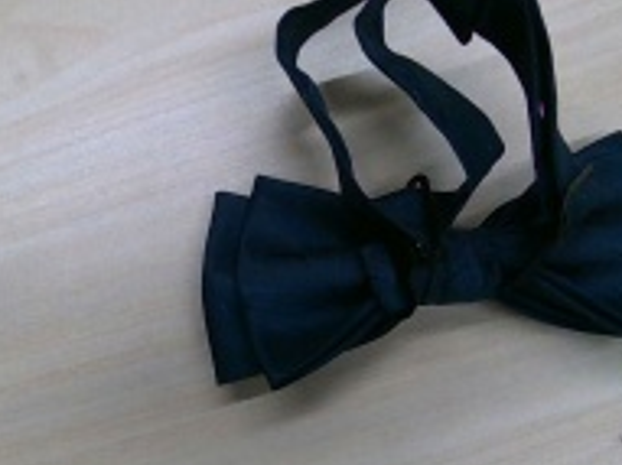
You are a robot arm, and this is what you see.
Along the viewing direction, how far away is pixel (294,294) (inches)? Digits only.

6.6

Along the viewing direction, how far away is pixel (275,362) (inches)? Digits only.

6.2

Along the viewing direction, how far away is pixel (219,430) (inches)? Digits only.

6.6

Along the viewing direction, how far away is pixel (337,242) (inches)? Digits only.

6.9

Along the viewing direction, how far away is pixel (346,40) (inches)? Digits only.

7.8

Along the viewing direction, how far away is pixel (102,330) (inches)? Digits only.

6.8

